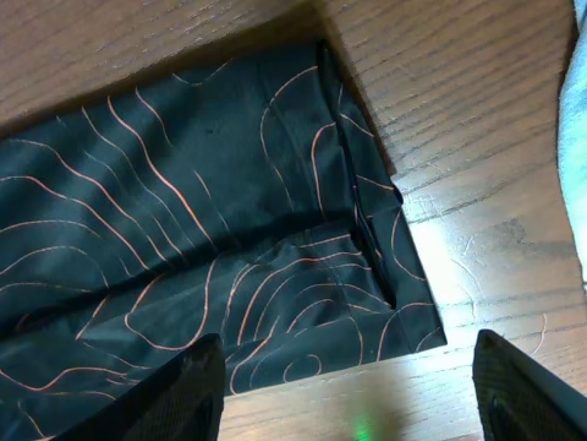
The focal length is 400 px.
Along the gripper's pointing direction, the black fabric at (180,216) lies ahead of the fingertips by 9 cm.
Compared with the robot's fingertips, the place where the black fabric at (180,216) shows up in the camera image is higher.
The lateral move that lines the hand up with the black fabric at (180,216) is 7 cm left.
